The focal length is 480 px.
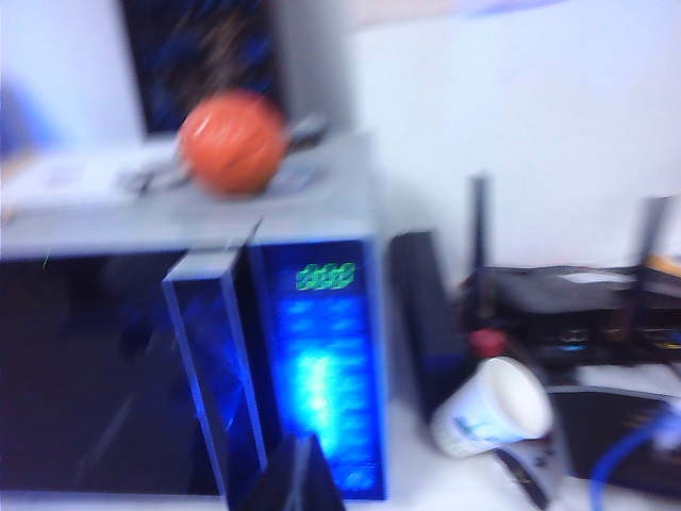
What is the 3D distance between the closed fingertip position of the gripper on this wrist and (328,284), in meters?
0.22

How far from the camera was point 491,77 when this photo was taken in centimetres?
65.9

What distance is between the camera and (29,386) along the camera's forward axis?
363 mm

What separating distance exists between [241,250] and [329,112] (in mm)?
612

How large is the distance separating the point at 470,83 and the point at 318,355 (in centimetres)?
48.2

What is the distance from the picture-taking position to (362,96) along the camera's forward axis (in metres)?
0.67

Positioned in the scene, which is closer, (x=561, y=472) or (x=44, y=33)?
(x=561, y=472)

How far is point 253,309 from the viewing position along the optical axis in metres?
0.32

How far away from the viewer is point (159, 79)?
0.72 m

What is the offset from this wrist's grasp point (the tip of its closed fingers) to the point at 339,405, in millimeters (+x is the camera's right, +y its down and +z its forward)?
(4, 74, 260)

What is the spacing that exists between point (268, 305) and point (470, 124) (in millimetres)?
480

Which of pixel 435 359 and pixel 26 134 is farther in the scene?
pixel 26 134

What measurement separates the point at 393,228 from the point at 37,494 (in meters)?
0.53

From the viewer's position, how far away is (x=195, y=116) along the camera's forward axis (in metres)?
0.34

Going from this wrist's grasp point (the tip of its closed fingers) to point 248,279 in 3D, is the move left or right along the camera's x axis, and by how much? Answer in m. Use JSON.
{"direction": "left", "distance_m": 0.054}

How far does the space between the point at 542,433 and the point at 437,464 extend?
97 mm

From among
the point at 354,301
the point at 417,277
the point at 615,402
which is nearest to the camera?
the point at 354,301

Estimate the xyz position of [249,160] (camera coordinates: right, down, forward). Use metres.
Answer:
(-0.069, -0.066, 0.342)

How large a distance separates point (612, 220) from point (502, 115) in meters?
0.24

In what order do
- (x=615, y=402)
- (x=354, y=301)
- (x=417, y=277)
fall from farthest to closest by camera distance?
(x=417, y=277)
(x=615, y=402)
(x=354, y=301)

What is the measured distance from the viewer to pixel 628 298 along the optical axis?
47.0 centimetres

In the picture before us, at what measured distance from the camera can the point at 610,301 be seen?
50.7 cm

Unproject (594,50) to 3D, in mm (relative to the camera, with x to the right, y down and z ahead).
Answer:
(328, -270, 645)

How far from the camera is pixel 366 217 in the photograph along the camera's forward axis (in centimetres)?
32.1

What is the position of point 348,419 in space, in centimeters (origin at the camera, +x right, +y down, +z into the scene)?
(0.1, 12.4, 36.2)

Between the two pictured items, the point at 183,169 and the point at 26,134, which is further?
the point at 26,134

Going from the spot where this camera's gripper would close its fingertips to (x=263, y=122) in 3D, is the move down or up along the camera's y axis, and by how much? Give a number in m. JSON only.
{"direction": "up", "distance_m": 0.131}
